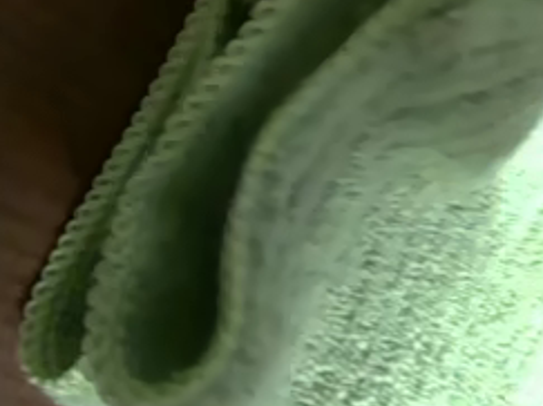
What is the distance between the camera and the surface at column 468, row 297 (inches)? 5.3
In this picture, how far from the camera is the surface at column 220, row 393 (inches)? 3.4
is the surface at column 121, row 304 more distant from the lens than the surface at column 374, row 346 no
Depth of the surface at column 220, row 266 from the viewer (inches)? 3.6
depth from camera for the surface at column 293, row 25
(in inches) 3.4
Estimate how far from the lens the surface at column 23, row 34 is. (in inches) 3.8
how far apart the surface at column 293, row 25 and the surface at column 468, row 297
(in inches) 2.8
